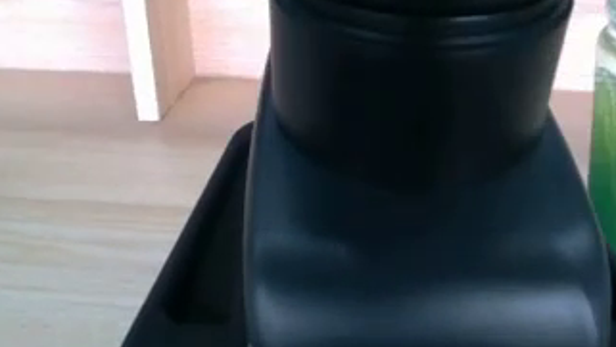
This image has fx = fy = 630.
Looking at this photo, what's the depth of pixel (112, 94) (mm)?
About 565 mm from the camera.
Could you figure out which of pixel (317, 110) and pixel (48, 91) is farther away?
It would be pixel (48, 91).
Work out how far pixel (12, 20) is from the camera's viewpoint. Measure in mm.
Close to 605 mm.
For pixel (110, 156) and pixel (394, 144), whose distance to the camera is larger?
Probably pixel (110, 156).
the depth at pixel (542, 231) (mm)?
About 67 mm from the camera.
